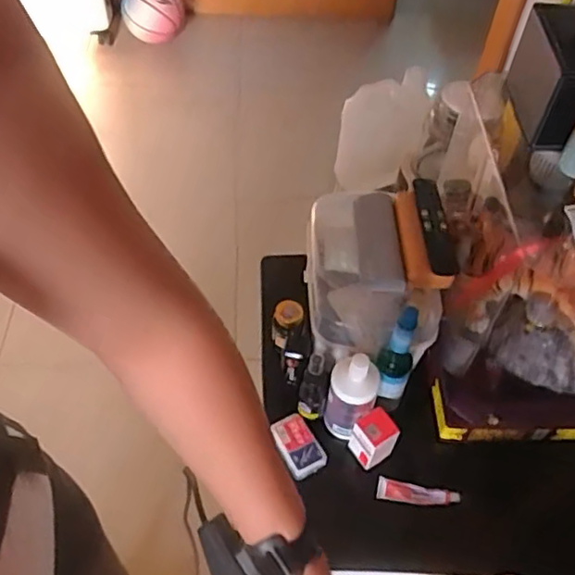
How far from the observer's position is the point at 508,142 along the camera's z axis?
993mm

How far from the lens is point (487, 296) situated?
0.860 metres

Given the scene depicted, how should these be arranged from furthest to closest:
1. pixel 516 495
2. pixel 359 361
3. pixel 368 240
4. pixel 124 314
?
pixel 516 495
pixel 368 240
pixel 359 361
pixel 124 314

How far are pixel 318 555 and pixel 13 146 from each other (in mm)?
329

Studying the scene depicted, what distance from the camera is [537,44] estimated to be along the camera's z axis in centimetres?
69.1

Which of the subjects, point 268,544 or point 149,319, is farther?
point 268,544

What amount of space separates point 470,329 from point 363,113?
0.434 m

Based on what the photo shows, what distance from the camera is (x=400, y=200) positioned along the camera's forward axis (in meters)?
0.851

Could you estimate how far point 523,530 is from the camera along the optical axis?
962 millimetres

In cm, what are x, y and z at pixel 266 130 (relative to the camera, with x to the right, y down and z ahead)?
(-7.3, -54.8, 214.7)

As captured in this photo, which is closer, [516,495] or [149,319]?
[149,319]

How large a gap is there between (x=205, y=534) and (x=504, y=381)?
581 mm

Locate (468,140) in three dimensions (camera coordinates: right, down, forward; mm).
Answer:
(296, -239, 993)

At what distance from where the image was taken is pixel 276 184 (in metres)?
1.942

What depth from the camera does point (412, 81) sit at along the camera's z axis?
3.408ft

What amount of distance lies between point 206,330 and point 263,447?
0.092m

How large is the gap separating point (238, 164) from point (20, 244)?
1.762 metres

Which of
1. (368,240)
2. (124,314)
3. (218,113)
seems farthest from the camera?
(218,113)

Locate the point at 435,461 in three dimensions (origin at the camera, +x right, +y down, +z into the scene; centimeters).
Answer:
(25.6, 30.1, 105.0)

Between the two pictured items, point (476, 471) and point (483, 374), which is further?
point (476, 471)

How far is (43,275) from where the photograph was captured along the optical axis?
290mm

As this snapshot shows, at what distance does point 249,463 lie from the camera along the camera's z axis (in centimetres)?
40.9

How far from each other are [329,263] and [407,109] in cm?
32.5
